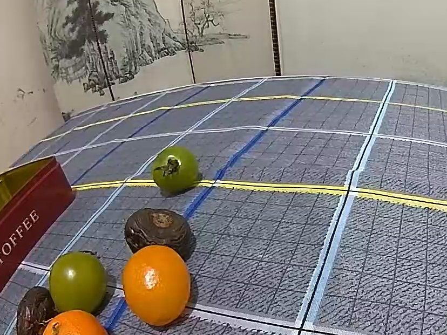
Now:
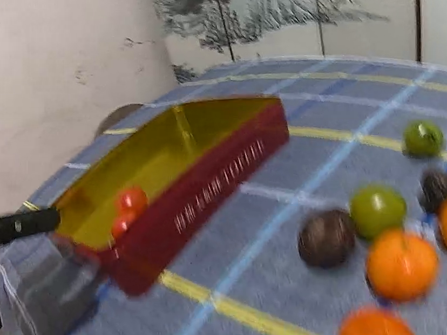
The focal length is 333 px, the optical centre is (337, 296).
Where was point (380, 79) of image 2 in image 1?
[197, 104]
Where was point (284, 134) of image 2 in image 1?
[65, 195]
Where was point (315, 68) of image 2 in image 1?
[148, 105]
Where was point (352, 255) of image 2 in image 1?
out of view
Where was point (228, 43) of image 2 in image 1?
[108, 85]
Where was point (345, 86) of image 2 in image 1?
[157, 120]
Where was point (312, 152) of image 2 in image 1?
[83, 210]
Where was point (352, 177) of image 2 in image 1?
[99, 234]
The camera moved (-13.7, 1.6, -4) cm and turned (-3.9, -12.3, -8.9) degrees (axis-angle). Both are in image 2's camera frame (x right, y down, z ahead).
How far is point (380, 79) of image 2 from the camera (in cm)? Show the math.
Match in image 1: (197, 104)
Lens distortion: too large to triangulate
Estimated depth ≈ 43.8 cm
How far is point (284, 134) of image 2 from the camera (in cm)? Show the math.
Match in image 1: (65, 195)
Lens distortion: too large to triangulate
Estimated depth ≈ 31.1 cm
